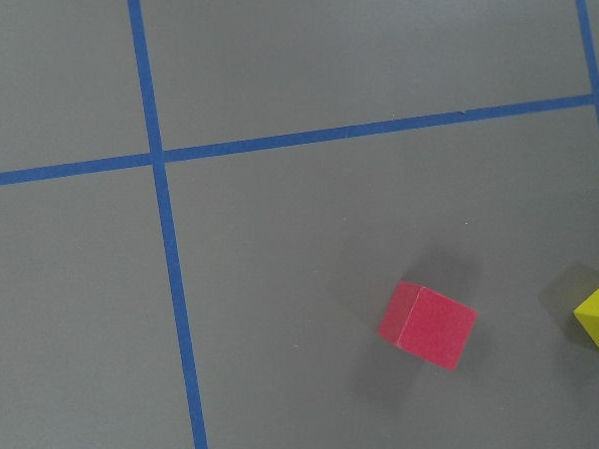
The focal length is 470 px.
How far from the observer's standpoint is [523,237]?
418 millimetres

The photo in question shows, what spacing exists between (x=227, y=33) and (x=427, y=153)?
0.20m

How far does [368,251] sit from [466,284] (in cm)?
9.3

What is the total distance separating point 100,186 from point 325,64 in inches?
8.45

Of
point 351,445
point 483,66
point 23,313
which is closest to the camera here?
point 23,313

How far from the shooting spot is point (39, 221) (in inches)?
14.52

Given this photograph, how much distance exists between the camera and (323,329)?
1.288ft

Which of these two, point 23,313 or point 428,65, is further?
point 428,65

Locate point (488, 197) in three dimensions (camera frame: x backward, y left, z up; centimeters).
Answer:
(-41.6, -16.8, 2.4)

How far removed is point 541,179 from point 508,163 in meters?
0.03

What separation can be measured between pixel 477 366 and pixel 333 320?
0.441ft

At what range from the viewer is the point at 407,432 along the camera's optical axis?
39.8cm

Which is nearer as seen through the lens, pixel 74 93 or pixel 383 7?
pixel 74 93

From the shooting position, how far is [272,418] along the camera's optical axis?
384 millimetres

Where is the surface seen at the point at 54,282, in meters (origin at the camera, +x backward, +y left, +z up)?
(-0.368, 0.195, -0.046)

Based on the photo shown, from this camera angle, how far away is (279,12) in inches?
15.79

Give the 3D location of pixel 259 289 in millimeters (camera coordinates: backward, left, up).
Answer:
(-388, 33, -54)

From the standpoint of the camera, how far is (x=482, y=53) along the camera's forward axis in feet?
1.39

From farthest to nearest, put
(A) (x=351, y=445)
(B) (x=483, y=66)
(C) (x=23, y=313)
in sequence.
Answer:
(B) (x=483, y=66) → (A) (x=351, y=445) → (C) (x=23, y=313)

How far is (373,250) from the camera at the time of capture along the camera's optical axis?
40.1cm

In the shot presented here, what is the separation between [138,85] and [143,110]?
2.1cm

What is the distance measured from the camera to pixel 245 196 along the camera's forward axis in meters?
0.39
